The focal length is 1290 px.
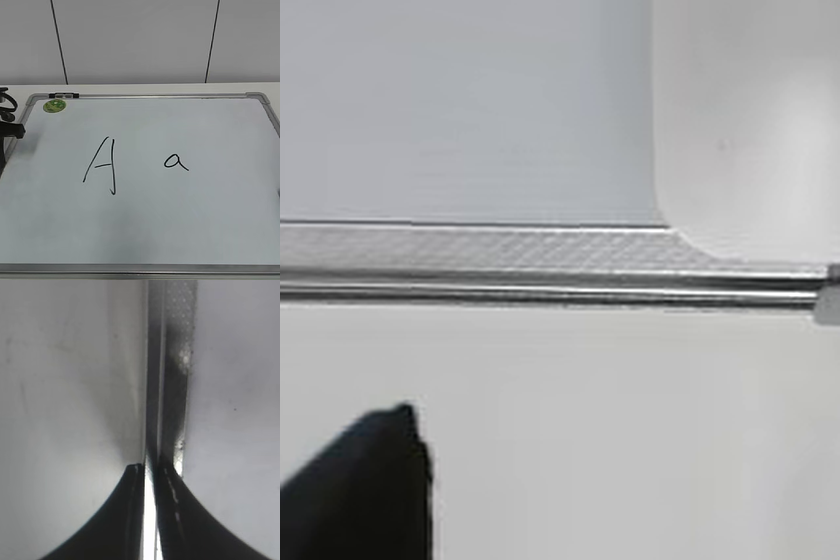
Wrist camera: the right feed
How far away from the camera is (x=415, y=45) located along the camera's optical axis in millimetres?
297

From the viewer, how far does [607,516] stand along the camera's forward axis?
31.1 centimetres

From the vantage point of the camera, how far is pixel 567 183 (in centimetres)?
29.3

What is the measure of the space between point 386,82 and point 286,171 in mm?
32

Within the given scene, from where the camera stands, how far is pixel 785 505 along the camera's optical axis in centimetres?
29.9

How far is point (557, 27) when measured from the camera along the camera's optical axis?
28.8 cm

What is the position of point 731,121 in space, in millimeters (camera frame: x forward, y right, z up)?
(257, 34, 32)

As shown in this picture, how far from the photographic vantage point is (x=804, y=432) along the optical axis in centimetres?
29.4

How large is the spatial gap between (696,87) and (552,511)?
11.3 centimetres

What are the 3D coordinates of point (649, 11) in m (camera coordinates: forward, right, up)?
(0.281, 0.019, 0.059)

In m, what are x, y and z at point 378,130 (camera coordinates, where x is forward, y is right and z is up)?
(0.303, -0.041, 0.034)

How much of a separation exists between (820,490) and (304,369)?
0.126m

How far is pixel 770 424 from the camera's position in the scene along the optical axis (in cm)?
29.6

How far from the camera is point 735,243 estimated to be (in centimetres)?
25.7

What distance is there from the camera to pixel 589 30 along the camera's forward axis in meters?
0.286

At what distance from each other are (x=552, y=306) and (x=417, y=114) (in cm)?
5.3

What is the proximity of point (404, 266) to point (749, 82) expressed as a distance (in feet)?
0.312

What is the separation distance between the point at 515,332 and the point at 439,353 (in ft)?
0.064
